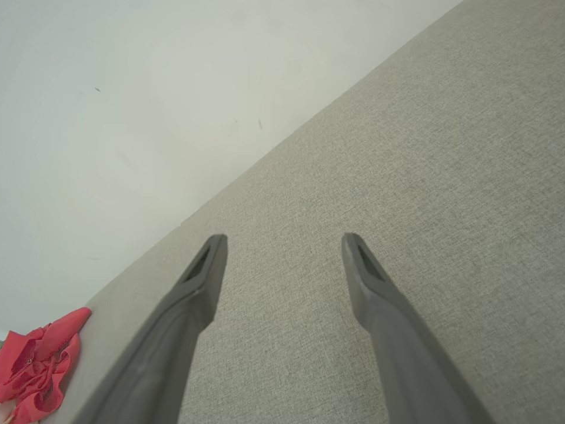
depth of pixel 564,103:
0.18 m
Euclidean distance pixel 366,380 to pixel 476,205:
0.13 m
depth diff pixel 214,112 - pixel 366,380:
0.41 m
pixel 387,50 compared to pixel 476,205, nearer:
pixel 476,205
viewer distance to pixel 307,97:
0.57 m
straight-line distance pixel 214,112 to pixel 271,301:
0.45 m
